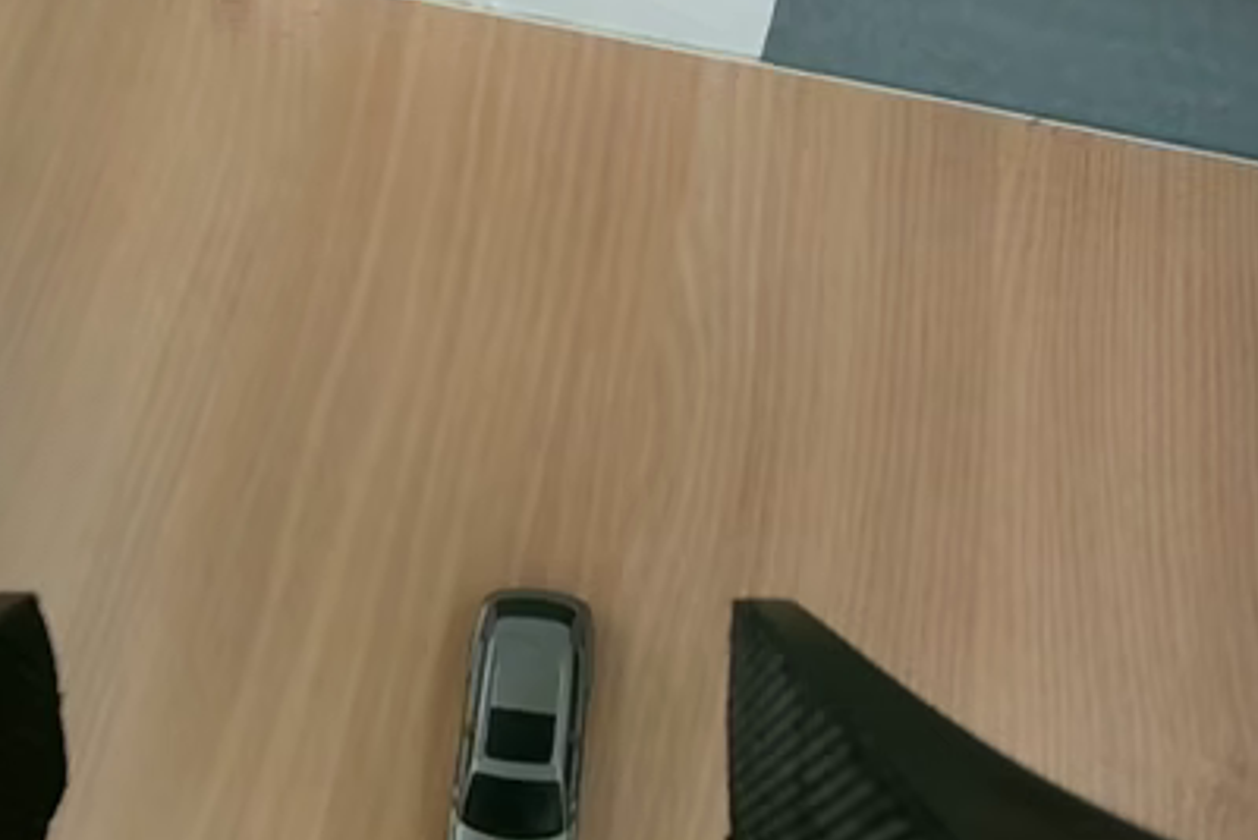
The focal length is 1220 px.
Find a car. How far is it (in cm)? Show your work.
Location: (523, 800)
Edges: (457, 754), (579, 765)
Size in pixels = √((579 − 457)² + (765 − 754)²) = 122 px
Physical size ≈ 2.5 cm
Depth = focal length × physical size / size in pixels = 1220 × 2.5 / 122 = 25.0 cm
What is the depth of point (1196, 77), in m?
0.322
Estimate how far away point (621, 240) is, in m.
0.316
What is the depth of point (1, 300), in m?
0.300
